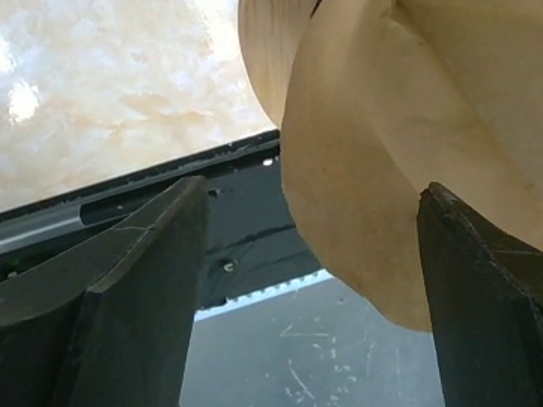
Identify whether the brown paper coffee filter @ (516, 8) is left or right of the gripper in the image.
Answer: Right, I think.
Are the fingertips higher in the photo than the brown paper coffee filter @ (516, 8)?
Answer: No.
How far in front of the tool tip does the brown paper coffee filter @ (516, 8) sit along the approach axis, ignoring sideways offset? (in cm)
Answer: Still 4.4 cm.
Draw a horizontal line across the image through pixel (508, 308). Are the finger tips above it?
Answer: Yes.
